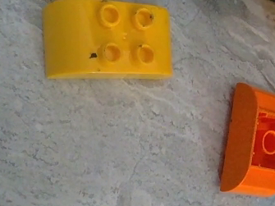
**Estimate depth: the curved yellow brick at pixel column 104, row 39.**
The camera is 13.8cm from the curved yellow brick at pixel column 104, row 39.

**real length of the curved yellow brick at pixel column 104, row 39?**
Best guess, 6.0cm.

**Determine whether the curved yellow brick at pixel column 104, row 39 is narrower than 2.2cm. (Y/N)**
N

